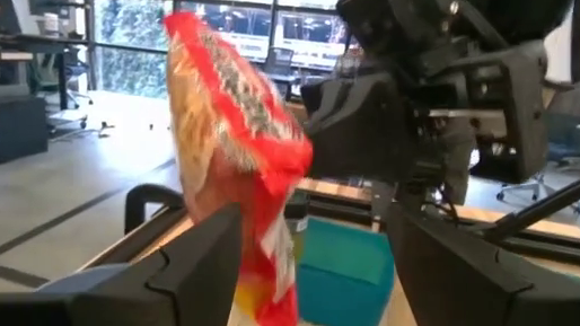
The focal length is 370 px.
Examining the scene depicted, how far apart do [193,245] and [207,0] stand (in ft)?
16.34

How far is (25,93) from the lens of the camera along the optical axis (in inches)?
128.18

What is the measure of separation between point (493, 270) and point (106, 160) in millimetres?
3592

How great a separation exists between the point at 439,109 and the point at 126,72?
531.8 cm

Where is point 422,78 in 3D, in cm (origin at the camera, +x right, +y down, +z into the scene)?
(7.4, -4.7, 20.4)

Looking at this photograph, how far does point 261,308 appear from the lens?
176mm

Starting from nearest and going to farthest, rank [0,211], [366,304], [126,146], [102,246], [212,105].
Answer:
[212,105], [366,304], [102,246], [0,211], [126,146]

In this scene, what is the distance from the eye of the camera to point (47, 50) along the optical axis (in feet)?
10.91

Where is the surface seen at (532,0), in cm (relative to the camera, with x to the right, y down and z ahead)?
(13.7, -9.2, 20.3)

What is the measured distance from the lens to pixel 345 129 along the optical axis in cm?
19.9

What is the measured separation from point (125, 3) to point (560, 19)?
17.602ft

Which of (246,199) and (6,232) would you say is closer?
(246,199)

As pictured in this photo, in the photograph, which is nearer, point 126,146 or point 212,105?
point 212,105

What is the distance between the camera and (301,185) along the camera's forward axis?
2.579 ft

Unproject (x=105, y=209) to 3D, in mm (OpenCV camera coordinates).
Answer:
(-1200, 301, 2372)

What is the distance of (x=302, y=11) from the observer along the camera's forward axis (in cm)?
436.0

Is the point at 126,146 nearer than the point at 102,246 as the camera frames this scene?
No

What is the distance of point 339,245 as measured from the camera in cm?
46.1

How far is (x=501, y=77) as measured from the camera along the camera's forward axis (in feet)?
0.48

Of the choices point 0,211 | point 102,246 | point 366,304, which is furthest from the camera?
point 0,211

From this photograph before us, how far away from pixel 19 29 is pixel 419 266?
14.027ft

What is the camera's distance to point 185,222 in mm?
587

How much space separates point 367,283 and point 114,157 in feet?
11.21
